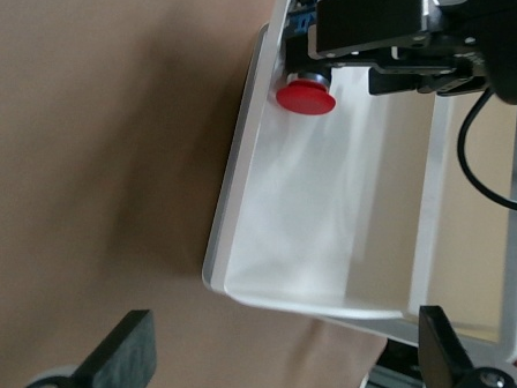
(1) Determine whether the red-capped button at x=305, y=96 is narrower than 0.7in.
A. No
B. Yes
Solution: A.
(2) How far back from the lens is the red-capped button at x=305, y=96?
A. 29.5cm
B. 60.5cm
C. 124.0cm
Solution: A.
